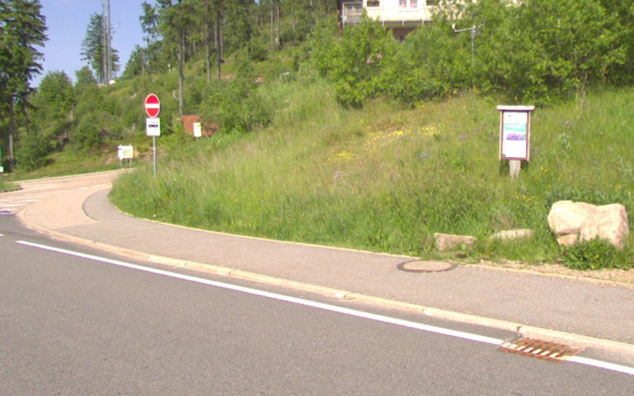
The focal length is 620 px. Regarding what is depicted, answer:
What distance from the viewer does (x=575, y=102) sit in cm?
1554

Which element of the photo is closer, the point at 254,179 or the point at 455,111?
the point at 254,179

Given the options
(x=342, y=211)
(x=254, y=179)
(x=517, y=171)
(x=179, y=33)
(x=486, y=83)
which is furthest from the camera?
(x=179, y=33)

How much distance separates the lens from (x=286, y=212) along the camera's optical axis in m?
11.4

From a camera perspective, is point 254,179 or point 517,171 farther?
point 254,179

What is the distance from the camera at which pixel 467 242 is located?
8345 millimetres

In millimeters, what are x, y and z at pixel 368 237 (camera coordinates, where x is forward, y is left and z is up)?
(9445, -791, -588)

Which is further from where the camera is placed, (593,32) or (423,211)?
(593,32)

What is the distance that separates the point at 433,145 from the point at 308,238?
4.95 m

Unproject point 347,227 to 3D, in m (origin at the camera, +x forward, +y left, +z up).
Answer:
(9.86, -0.49, -0.45)

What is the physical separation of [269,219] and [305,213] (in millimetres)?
842

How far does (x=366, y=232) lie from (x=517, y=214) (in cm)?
227

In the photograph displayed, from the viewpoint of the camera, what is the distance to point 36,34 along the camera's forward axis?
77409 mm

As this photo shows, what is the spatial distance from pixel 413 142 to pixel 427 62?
6.70 metres

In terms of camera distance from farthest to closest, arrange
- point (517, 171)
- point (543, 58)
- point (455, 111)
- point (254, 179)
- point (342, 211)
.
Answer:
point (455, 111)
point (543, 58)
point (254, 179)
point (517, 171)
point (342, 211)

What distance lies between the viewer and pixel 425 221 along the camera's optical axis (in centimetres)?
910

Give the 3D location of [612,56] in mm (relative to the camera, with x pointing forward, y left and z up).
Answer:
(17215, -8590, 3977)

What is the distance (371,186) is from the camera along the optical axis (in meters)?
13.2

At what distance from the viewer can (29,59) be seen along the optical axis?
215 ft

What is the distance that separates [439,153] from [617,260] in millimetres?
6452

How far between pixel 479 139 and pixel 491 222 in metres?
4.80

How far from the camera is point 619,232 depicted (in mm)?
7396

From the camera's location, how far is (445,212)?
922 cm
